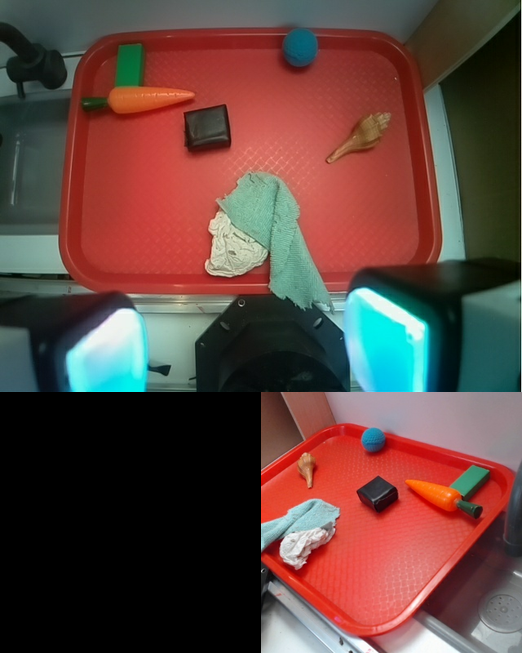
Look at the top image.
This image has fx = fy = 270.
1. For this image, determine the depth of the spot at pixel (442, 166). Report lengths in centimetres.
32.2 cm
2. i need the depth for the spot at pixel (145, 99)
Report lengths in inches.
11.8 in
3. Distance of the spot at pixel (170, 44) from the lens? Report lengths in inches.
12.6 in
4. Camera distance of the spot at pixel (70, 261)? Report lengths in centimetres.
27.8 cm
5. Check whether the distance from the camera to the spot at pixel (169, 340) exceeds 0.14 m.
Yes
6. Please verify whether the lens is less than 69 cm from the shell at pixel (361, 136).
Yes
